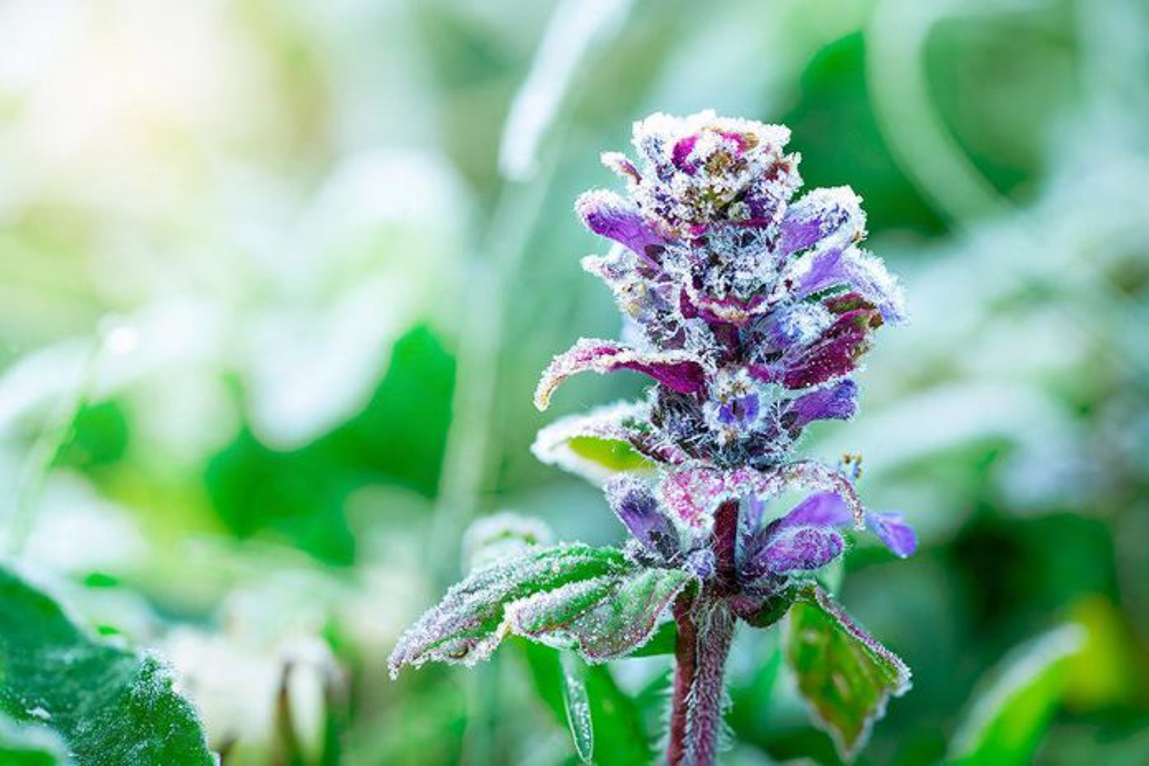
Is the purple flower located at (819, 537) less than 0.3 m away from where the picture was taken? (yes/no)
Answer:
yes
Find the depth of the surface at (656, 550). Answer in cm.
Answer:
The surface at (656, 550) appears at a camera distance of 18.6 cm.
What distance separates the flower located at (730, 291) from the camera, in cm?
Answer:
From where the picture was taken, the flower located at (730, 291) is about 17.5 cm away.
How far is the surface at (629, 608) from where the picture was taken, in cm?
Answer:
The camera sees the surface at (629, 608) at a depth of 17.6 cm.
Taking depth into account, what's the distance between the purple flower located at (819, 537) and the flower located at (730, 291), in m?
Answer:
The distance from the purple flower located at (819, 537) to the flower located at (730, 291) is 0.026 m.
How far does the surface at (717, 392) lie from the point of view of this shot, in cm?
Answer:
The depth of the surface at (717, 392) is 17.7 cm.
